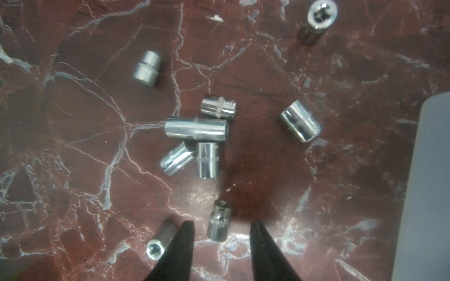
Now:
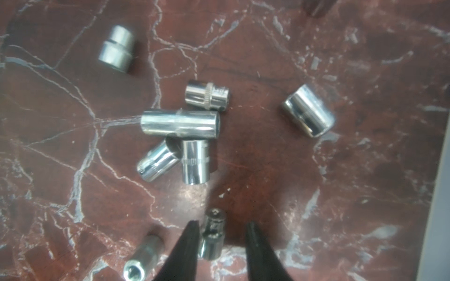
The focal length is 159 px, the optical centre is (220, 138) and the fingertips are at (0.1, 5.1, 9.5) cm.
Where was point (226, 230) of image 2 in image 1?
[231, 219]
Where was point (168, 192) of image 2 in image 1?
[183, 185]
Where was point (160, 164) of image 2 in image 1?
[179, 161]
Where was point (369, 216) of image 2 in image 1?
[353, 211]
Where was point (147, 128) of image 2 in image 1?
[170, 132]
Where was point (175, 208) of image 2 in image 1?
[189, 199]
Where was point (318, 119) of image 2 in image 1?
[307, 128]
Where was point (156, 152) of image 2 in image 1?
[176, 151]
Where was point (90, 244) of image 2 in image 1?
[116, 228]
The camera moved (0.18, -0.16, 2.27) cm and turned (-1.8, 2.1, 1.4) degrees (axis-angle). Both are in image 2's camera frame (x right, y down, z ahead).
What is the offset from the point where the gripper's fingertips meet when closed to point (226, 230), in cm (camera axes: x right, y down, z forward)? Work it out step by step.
Same point in image 1: (231, 219)
Lens distortion: small
Without the rotation = (231, 219) rotated by (1.8, -2.1, -1.4) degrees = (227, 212)
Shift in y = 212 - 230 = -18 px
Pixels from centre = 212 - 138 = 74 px
Depth = (focal length * move down - pixels from centre * move ahead) / shift = (159 * (-0.16) - 74 * 2.27) / (-18) = (-25.44 - 167.98) / (-18) = -193.42 / (-18) = 10.7 cm
Right of the camera ≈ 0.4 cm
Down from the camera ≈ 5.8 cm
Offset = (right, down, depth) - fingertips = (0.4, 5.8, 10.7) - (0.1, 5.1, 9.5) = (0.3, 0.7, 1.2) cm
Between the fingers? maybe
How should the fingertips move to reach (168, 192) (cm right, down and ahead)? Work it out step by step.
Same point in image 1: (183, 185)
Lens distortion: small
Without the rotation = (183, 185) rotated by (1.8, -2.1, -1.4) degrees = (178, 181)
Shift in y = 181 - 192 = -11 px
Pixels from centre = 181 - 138 = 43 px
Depth = (focal length * move down - pixels from centre * move ahead) / shift = (159 * (-0.16) - 43 * 2.27) / (-11) = (-25.44 - 97.61) / (-11) = -123.05 / (-11) = 11.2 cm
Right of the camera ≈ -3.7 cm
Down from the camera ≈ 3.6 cm
Offset = (right, down, depth) - fingertips = (-3.7, 3.6, 11.2) - (0.1, 5.1, 9.5) = (-3.8, -1.5, 1.7) cm
Between the fingers? no
